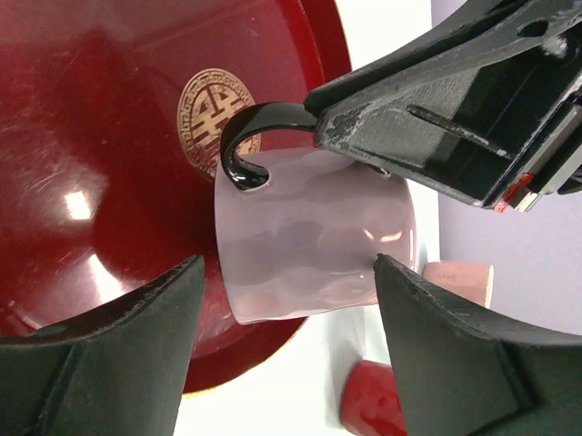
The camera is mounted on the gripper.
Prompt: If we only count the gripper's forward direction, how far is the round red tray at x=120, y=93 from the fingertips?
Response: 6.7 cm.

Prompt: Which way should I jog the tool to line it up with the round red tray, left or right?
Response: Left.

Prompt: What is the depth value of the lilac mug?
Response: 15.1 cm.

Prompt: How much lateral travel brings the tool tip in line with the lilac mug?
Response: Right by 0.8 cm.

